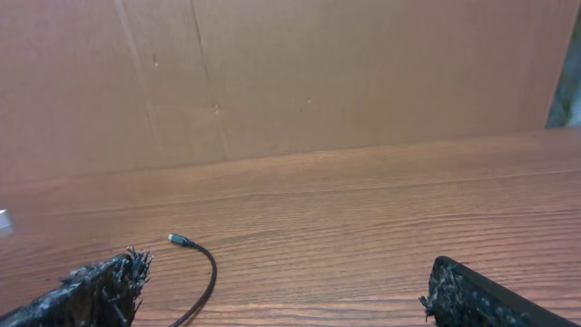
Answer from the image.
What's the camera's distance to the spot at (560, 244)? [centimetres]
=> The camera is 31.9 centimetres from the spot at (560, 244).
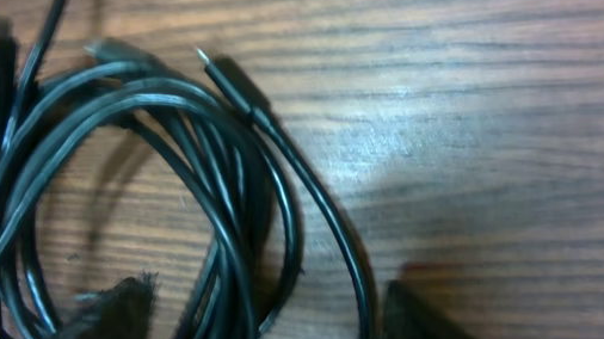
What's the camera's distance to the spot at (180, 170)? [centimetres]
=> The camera is 12.5 centimetres from the spot at (180, 170).
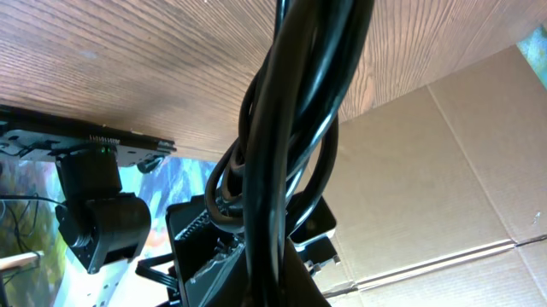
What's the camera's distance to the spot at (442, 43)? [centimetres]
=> The camera is 51.0 centimetres from the spot at (442, 43).
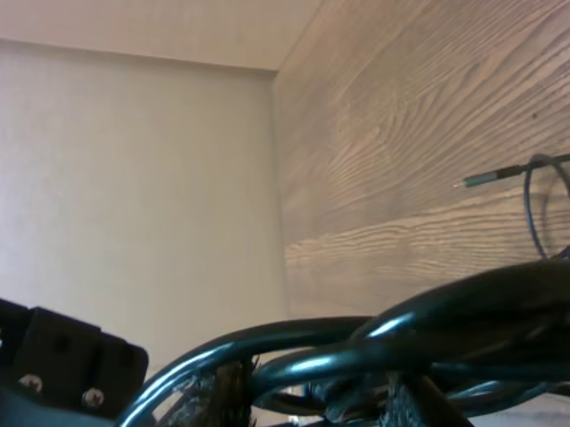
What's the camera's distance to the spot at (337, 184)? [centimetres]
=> The camera is 69.6 centimetres from the spot at (337, 184).
